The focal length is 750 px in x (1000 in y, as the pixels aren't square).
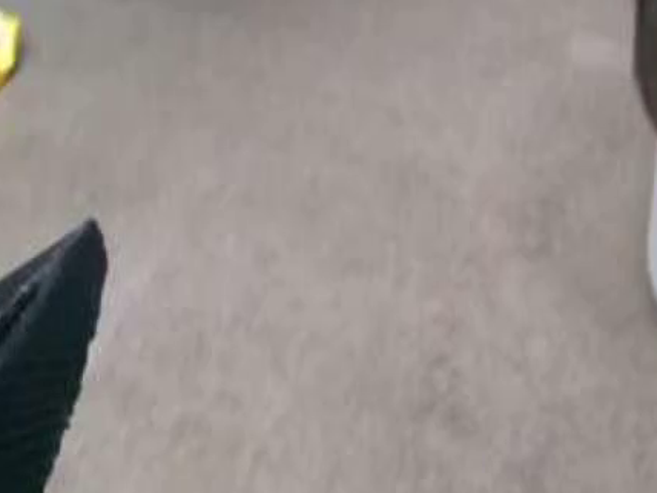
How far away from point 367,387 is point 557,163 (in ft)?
0.89

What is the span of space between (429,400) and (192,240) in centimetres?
25.9

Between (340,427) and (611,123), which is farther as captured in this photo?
(611,123)

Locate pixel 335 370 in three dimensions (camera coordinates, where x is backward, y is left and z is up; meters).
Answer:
(-0.609, -0.006, -0.073)

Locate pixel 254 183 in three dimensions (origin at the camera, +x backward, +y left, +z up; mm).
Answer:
(-757, 73, 47)

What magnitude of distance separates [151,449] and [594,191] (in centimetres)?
42.8

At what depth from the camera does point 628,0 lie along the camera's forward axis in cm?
88.8

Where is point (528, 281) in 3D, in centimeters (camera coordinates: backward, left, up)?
(-64.5, -17.0, -2.2)

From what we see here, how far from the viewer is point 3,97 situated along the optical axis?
2.952ft

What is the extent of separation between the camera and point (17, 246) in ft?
2.41

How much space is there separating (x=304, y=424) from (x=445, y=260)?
0.17 meters

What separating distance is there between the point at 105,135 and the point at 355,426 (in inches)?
16.14

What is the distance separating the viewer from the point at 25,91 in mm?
900

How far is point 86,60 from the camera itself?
0.93 m

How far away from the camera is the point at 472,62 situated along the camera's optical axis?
0.84 m

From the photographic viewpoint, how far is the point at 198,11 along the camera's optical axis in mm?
966

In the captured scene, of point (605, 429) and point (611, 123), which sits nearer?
point (605, 429)

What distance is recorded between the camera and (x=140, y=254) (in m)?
0.71

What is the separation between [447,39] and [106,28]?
43.1cm

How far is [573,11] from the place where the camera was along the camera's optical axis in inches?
34.84
